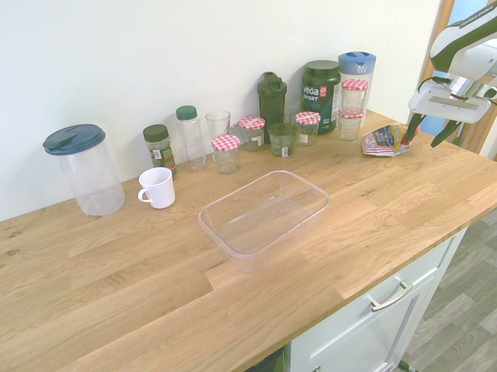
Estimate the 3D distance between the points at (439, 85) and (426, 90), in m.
0.036
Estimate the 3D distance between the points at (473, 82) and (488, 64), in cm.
11.4
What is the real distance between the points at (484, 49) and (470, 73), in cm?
5.0
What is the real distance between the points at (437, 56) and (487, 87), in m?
0.199
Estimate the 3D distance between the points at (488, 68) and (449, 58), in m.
0.078
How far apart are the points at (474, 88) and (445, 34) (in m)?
0.181
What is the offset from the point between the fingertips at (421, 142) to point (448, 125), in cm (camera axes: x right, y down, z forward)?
5.2, -4.2, -4.1
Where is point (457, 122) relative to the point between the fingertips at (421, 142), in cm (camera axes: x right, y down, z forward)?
6.2, -4.6, -6.1
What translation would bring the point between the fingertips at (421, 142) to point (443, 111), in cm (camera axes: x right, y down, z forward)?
0.8, -6.6, -8.9
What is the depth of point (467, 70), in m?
0.629
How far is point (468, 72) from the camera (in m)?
0.633
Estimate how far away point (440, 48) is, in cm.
63.0
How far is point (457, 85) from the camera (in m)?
0.732
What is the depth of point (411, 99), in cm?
79.4
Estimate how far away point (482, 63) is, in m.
0.609
